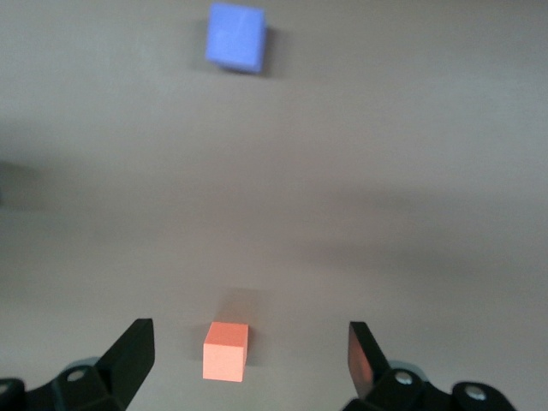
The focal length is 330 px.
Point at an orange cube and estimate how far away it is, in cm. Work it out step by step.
Position in the image: (226, 350)
Opposite edges: (203, 349), (247, 353)
Apparent size = √((247 - 203)² + (353 - 349)²) = 44 px
Real size ≈ 6.6 cm
Depth = focal length · real size / apparent size = 330 · 6.6 / 44 = 49.5 cm
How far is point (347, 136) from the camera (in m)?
0.463
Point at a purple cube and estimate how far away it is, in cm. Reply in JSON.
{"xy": [235, 37], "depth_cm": 37.9}
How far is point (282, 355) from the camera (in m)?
0.560
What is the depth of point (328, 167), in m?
0.475
